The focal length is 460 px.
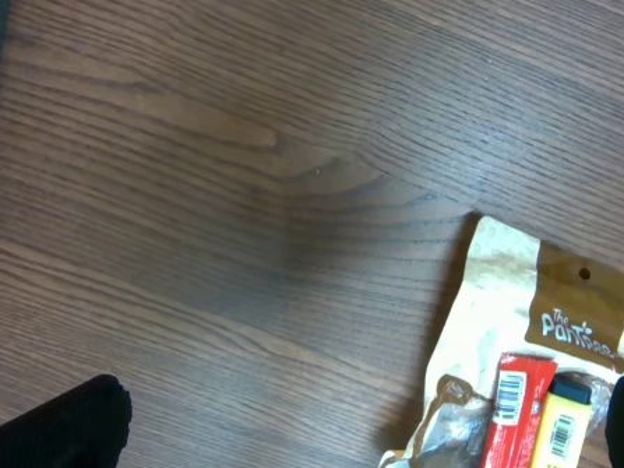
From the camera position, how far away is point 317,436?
31.4 cm

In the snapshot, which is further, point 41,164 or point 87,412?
point 41,164

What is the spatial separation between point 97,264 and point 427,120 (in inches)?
8.94

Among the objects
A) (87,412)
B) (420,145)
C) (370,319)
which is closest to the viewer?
(87,412)

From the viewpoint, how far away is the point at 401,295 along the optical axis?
0.288 metres

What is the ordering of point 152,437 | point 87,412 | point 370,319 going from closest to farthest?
1. point 87,412
2. point 370,319
3. point 152,437

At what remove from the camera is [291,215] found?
28.6 centimetres

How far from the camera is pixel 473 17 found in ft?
0.832

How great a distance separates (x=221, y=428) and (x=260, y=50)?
0.814 ft

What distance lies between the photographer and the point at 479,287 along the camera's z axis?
0.248 m

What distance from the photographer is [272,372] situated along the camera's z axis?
12.10 inches

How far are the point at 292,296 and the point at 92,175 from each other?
14.4cm

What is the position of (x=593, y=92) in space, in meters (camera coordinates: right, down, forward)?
(0.168, -0.084, 0.253)

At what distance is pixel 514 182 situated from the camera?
26.8cm

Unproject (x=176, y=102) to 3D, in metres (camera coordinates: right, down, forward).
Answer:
(-0.079, -0.078, 0.280)

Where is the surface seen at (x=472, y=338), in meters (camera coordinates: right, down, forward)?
(0.094, 0.061, 0.255)

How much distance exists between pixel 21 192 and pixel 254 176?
14.6 centimetres

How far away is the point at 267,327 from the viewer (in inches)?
11.87

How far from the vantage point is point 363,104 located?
10.58 inches

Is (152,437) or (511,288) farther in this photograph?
(152,437)

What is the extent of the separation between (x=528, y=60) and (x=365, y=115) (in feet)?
0.331

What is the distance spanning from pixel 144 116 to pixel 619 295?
31.2 centimetres

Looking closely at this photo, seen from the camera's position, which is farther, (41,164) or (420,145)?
(41,164)
